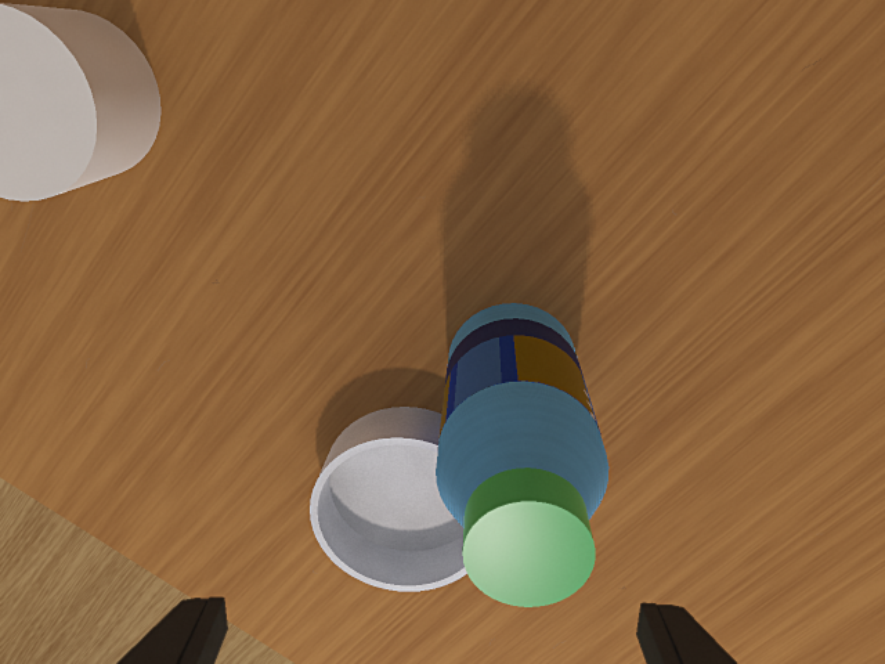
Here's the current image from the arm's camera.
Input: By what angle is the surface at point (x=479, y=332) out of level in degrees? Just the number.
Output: 90
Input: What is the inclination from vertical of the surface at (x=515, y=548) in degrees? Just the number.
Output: 90
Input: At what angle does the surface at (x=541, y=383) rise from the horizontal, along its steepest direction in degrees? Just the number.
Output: 89
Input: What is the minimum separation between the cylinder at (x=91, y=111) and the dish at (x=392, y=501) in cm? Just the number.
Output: 12
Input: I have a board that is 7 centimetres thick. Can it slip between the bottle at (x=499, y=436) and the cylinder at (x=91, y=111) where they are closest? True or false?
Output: True.
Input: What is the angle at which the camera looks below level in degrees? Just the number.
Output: 67
